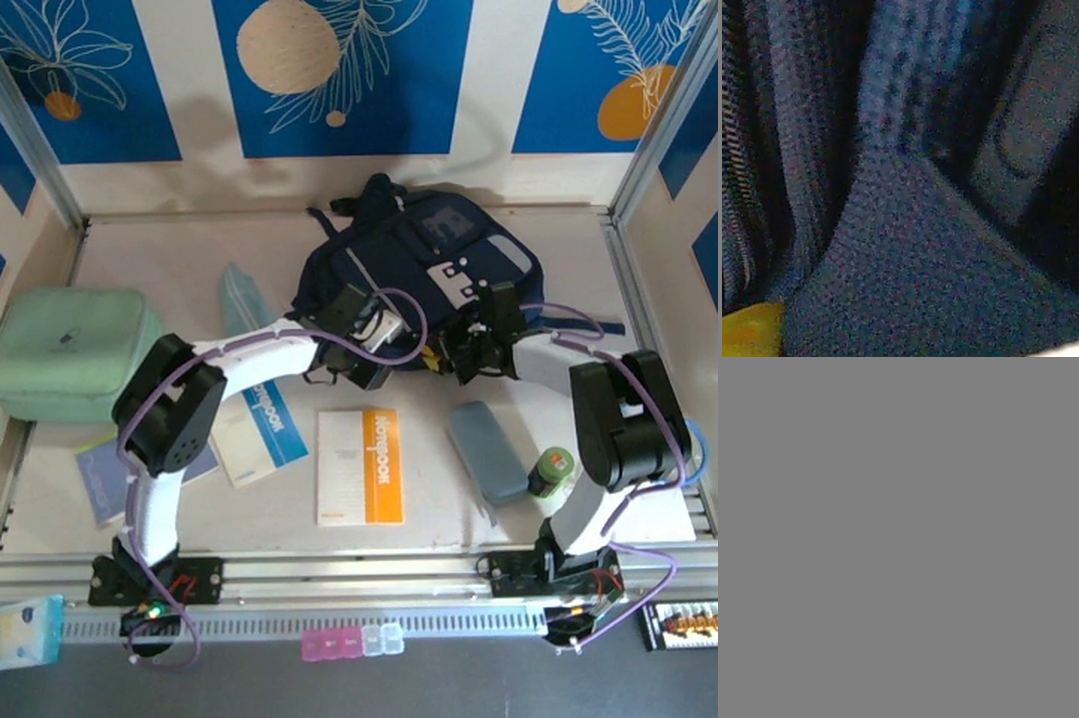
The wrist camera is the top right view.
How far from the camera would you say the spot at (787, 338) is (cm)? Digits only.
7.2
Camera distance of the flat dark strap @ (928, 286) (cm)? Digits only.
5.5
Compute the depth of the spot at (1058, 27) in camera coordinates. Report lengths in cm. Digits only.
4.8
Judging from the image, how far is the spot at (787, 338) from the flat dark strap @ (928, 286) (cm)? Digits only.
2.5
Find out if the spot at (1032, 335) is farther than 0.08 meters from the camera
no
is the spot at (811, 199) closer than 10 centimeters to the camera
yes
